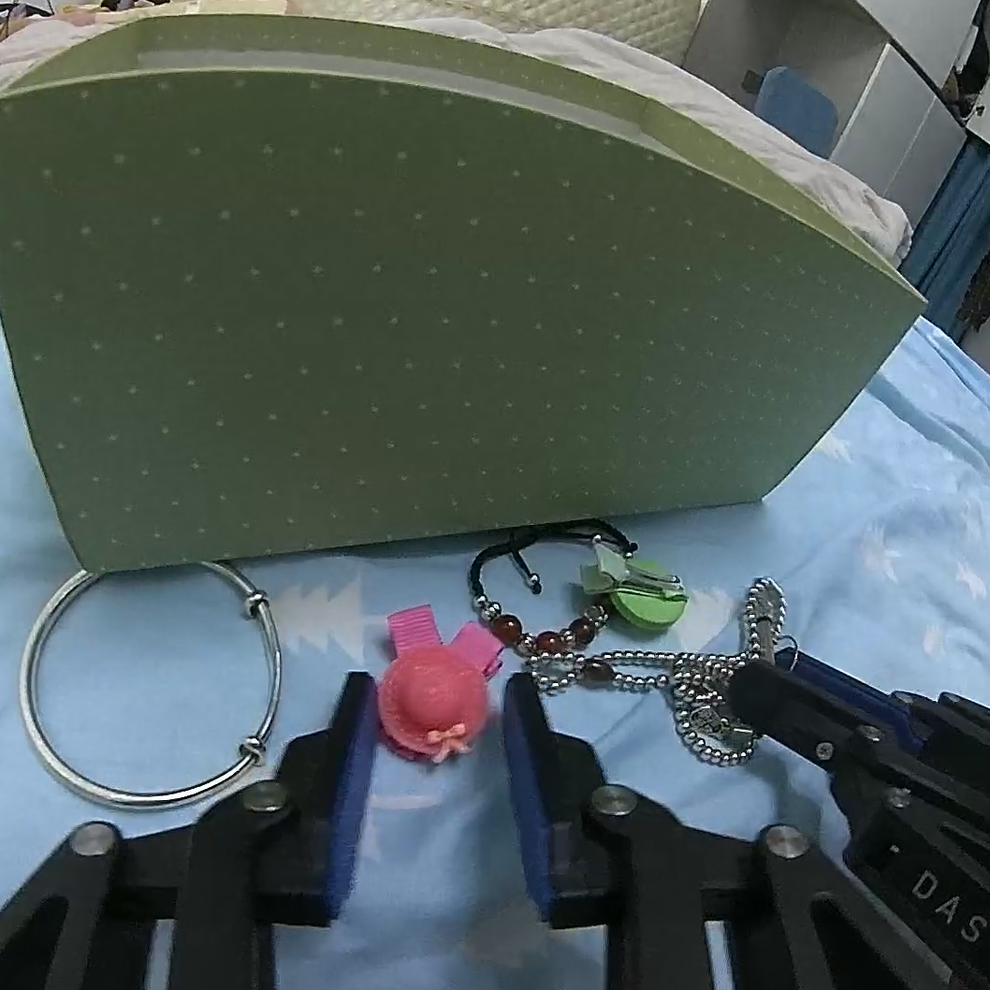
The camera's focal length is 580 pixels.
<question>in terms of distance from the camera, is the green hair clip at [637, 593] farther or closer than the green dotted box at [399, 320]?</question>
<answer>Farther</answer>
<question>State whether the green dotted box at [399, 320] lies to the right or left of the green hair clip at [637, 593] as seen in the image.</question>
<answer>Left</answer>
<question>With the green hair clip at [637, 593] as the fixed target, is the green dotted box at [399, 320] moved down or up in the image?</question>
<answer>Down</answer>
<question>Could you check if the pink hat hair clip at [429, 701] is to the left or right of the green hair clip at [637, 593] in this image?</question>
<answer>Left</answer>
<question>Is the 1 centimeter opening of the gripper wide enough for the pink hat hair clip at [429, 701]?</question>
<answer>No</answer>
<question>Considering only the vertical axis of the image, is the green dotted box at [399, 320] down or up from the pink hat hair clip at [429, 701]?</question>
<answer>Up</answer>
